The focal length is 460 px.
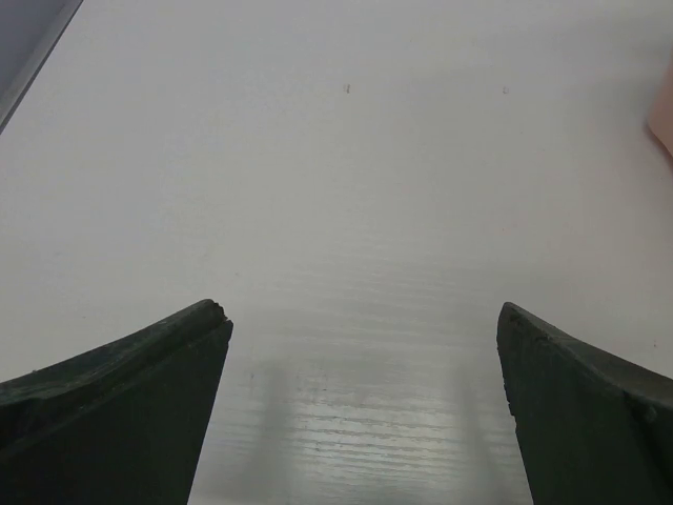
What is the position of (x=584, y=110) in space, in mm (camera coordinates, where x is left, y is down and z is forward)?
(-140, -80, 246)

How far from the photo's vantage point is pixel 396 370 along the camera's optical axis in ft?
0.617

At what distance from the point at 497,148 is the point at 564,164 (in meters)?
0.035

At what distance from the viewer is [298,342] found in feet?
0.651

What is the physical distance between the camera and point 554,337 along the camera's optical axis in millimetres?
106

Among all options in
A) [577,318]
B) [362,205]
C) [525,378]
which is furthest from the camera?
[362,205]

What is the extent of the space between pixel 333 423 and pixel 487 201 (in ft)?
0.421

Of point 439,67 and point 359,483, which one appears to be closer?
point 359,483

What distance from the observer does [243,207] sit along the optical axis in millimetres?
236

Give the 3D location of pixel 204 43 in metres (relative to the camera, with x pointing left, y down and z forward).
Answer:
(0.084, -0.134, 0.302)

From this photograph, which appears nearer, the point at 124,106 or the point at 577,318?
the point at 577,318

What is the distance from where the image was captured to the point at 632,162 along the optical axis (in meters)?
0.227

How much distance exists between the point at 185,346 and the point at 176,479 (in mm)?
32

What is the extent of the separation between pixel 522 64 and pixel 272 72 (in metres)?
0.152

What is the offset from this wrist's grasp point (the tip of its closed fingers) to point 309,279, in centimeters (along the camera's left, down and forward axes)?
(2.0, -0.6, 6.3)

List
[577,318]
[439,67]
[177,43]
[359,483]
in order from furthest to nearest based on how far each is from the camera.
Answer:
[177,43] → [439,67] → [577,318] → [359,483]

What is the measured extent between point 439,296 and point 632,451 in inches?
5.28

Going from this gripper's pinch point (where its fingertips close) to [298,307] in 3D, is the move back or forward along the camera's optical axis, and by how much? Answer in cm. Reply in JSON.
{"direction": "forward", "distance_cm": 5.7}

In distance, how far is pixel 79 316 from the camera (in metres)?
0.215

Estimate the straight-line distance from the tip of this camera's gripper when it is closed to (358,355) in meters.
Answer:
0.051

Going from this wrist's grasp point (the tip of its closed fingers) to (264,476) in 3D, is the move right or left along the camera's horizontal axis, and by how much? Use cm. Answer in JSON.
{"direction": "left", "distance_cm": 3.5}

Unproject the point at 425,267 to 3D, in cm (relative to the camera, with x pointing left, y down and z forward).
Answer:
(-4.2, 0.7, 21.0)

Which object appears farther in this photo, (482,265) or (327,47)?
(327,47)

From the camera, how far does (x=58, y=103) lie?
0.935 feet

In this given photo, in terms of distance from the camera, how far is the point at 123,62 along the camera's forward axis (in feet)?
0.982

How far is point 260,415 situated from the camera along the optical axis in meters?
0.185

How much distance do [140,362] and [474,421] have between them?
13.1cm
